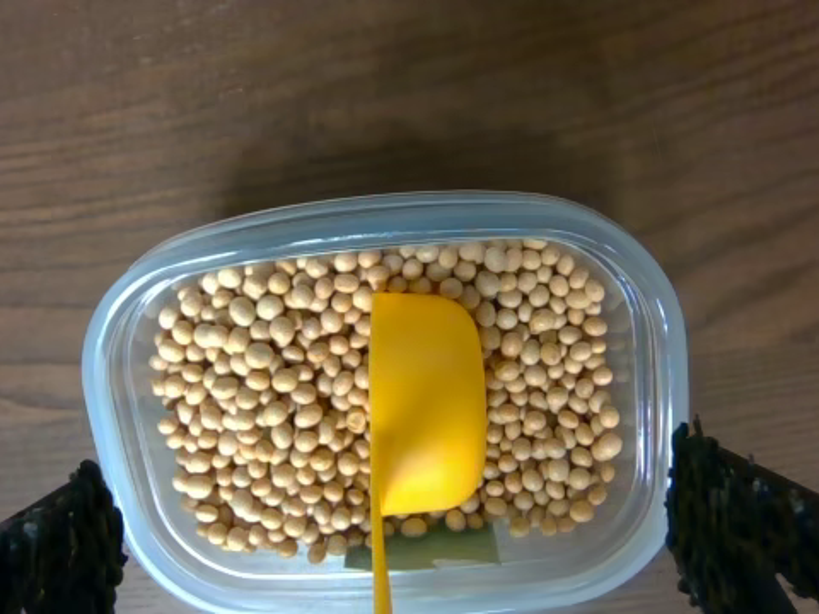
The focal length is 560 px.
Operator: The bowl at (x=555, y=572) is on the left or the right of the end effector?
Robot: right
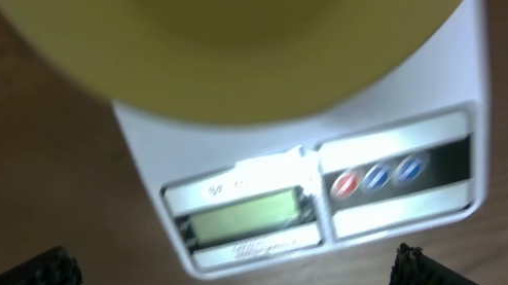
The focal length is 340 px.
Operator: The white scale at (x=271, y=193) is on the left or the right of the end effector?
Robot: right
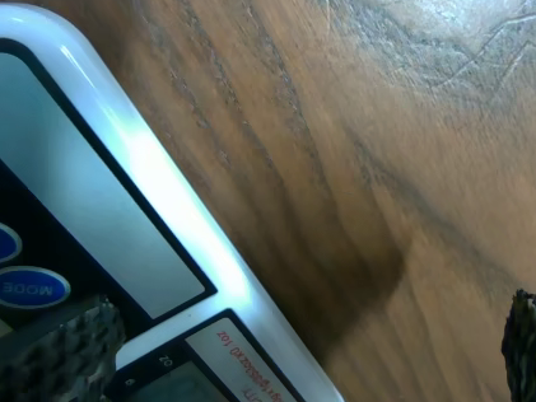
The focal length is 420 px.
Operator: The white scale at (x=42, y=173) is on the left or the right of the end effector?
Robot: left
